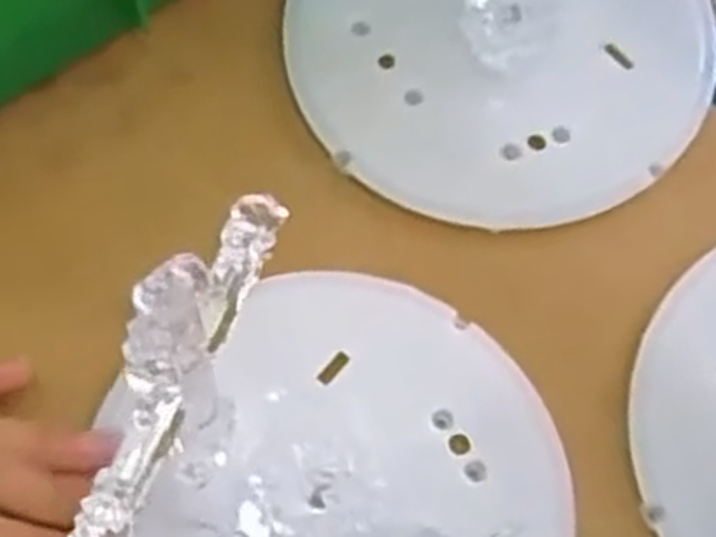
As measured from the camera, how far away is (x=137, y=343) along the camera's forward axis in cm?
20.7

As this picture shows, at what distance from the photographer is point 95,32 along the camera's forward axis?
0.357 meters

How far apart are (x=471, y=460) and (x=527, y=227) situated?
0.075 meters

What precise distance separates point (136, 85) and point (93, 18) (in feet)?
0.086

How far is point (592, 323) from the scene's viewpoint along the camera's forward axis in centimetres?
33.7

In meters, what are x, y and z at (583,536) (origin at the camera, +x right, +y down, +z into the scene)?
(0.060, 0.072, 0.314)

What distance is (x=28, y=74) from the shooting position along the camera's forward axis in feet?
1.158

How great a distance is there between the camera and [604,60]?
363mm

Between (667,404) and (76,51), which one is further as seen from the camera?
(76,51)

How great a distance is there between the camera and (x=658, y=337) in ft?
1.093

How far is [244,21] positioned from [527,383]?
0.480ft

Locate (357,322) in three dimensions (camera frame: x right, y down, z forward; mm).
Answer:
(-1, 15, 331)

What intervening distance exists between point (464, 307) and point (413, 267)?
0.75 inches

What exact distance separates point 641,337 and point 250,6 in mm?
160

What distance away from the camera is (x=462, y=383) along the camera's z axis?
0.325 meters

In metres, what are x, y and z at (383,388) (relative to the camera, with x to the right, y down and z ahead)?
(0.007, 0.034, 0.323)

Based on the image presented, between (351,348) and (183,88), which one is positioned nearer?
(351,348)

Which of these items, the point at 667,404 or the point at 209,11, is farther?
the point at 209,11

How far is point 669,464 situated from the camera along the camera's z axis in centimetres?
32.1

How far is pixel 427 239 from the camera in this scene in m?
0.346

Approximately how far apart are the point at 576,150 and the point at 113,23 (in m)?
0.149
